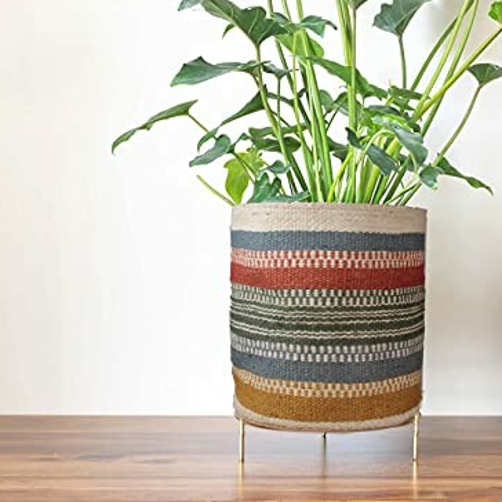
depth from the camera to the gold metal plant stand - 1.8 m
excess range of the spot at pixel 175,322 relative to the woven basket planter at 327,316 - 0.3 m
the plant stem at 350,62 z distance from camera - 1.7 m
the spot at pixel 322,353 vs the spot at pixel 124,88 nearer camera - the spot at pixel 322,353
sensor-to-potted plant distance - 1.8 m
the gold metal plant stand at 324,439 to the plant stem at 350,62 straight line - 0.4 m
